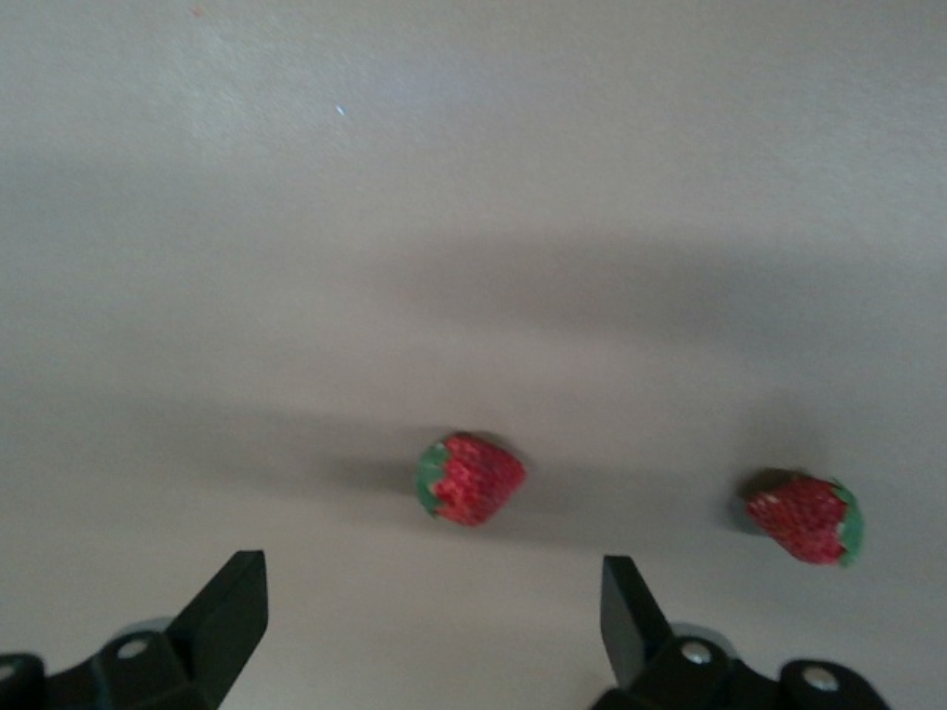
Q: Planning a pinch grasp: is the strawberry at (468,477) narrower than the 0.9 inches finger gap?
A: no
